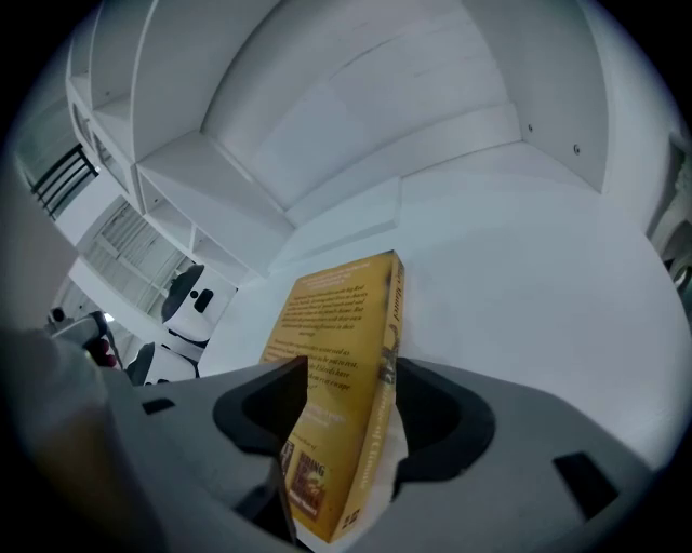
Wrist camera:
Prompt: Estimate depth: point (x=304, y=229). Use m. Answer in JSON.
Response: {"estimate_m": 0.495}

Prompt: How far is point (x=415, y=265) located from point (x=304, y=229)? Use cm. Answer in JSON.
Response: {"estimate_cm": 40.7}

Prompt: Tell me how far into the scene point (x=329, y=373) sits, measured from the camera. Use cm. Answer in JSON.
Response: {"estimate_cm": 11.8}

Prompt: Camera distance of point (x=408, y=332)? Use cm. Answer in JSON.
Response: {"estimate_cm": 13.7}

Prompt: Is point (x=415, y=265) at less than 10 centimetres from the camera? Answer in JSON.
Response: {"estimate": false}

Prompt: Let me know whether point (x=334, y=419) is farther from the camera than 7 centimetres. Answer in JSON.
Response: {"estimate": true}

